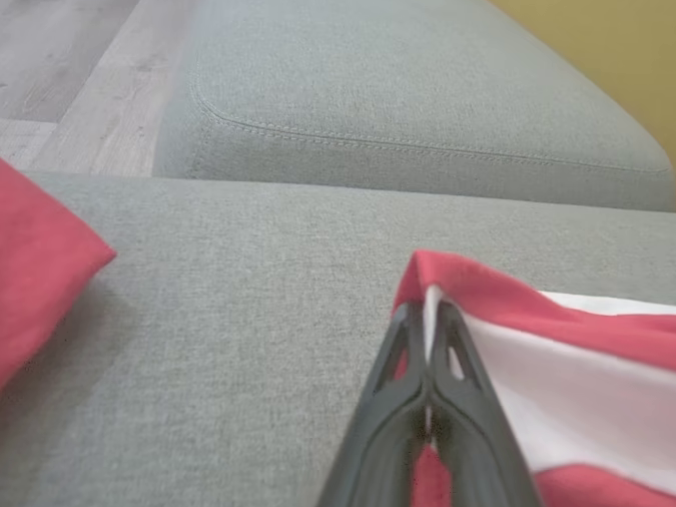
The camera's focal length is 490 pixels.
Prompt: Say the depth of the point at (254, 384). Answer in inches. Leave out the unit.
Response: 6.5

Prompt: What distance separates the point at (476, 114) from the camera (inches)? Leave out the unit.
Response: 18.5

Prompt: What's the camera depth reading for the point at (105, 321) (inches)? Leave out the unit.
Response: 7.2

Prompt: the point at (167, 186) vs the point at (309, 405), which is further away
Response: point at (167, 186)

